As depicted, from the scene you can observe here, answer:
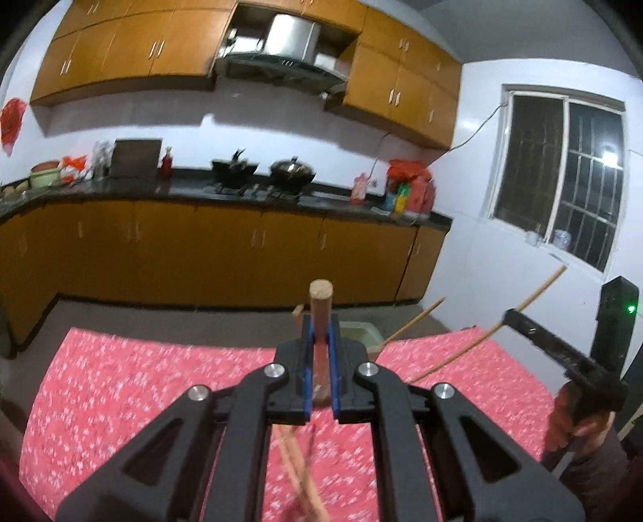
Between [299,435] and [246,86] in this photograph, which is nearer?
[299,435]

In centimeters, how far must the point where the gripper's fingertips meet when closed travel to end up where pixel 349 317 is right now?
170.9

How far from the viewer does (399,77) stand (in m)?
1.41

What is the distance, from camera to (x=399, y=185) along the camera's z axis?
207.6 centimetres

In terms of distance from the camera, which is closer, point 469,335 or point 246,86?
point 469,335

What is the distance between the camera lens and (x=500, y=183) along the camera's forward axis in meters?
1.50

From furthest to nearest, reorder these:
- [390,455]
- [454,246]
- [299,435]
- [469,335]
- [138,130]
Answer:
1. [454,246]
2. [138,130]
3. [469,335]
4. [299,435]
5. [390,455]

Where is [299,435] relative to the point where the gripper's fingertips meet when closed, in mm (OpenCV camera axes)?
(-32, 234, 183)

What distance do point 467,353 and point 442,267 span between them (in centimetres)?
153.6

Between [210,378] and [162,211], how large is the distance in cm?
109.4

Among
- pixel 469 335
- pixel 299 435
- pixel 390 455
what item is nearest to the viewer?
pixel 390 455

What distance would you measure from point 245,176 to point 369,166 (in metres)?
1.14

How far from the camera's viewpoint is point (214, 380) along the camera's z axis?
372mm

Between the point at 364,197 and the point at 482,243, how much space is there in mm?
1085

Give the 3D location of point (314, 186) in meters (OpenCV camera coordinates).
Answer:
(-0.045, -0.609, 1.935)

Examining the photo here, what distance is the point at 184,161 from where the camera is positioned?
1490 mm

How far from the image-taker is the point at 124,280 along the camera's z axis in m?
1.16

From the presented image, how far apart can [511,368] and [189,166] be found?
2095 mm

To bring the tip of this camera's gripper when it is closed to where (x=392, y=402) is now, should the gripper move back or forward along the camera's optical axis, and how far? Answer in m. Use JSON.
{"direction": "back", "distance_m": 0.067}

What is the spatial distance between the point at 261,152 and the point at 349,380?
1872 mm

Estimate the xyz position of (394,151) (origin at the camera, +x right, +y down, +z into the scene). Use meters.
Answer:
(0.691, -1.026, 2.064)

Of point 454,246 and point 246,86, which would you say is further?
point 454,246

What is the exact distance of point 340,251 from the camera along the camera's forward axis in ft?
5.33

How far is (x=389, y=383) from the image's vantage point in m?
0.07

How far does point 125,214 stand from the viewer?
3.348ft

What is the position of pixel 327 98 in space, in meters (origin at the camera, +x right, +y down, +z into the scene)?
(0.056, -1.281, 1.622)

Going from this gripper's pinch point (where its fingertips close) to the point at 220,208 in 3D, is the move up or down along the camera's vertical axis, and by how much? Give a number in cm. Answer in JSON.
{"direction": "up", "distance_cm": 32.6}
